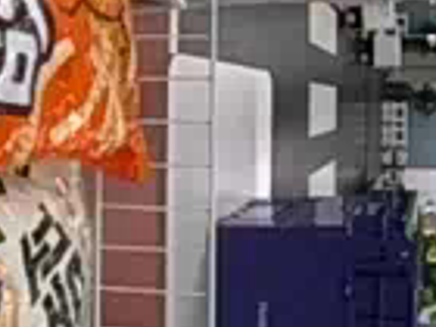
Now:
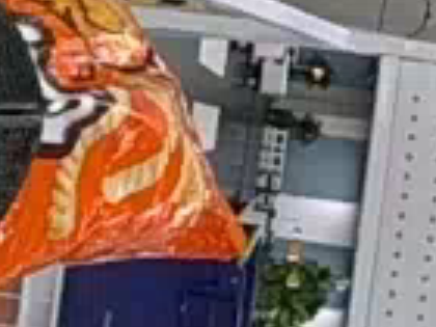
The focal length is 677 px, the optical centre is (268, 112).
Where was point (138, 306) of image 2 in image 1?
[298, 294]
